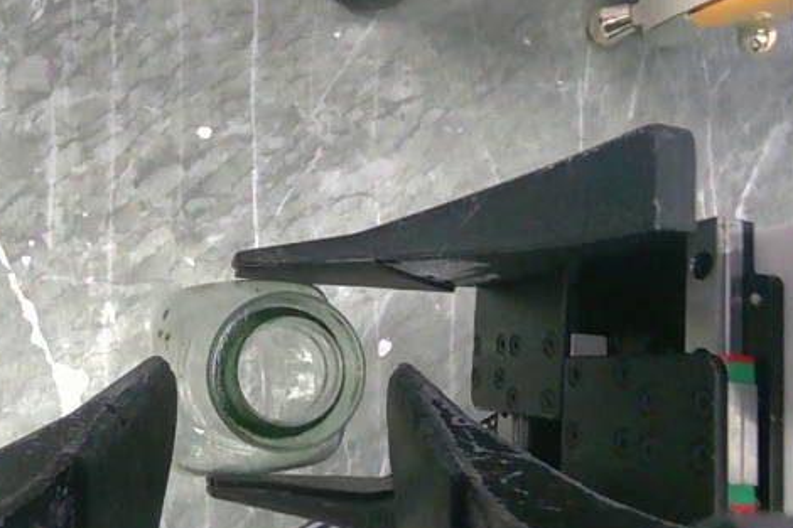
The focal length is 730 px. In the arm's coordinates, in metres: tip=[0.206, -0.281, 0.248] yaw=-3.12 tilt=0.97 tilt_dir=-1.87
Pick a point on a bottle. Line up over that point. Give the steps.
Bottle: at (240, 371)
Going straight down, the gripper lands at: (230, 360)
Error right in the image ≈ 0.002 m
Error up in the image ≈ -0.003 m
Image right, in the arm's axes = (cos(yaw), sin(yaw)) = (cos(-3.12), sin(-3.12)) = (-1.000, -0.022)
Image up, in the arm's axes = (-sin(yaw), cos(yaw)) = (0.022, -1.000)
Move = error right * image right + error up * image up = 0.002 * (-1.000, -0.022) + (-0.003) * (0.022, -1.000) = (-0.002, 0.003) m
New position = tip + move = (0.206, -0.281) + (-0.002, 0.003) = (0.204, -0.278) m
Length of the move = sqrt((-0.002)^2 + 0.003^2) = 0.004 m
Already lined up (within 0.02 m)? 0.004 < 0.02, so yes
